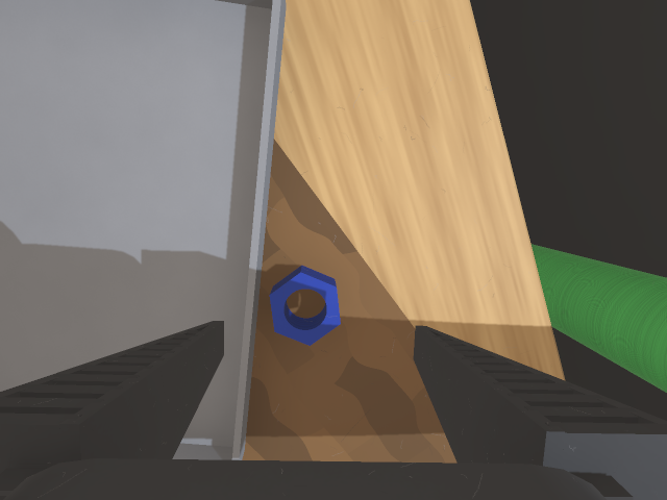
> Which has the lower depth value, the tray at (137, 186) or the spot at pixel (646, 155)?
tray at (137, 186)
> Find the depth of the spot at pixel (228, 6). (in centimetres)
20.2
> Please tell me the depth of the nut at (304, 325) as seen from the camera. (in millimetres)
223
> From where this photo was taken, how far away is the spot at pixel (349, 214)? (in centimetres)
22.9
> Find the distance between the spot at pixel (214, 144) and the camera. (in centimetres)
21.3
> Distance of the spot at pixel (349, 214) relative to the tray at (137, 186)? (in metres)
0.125
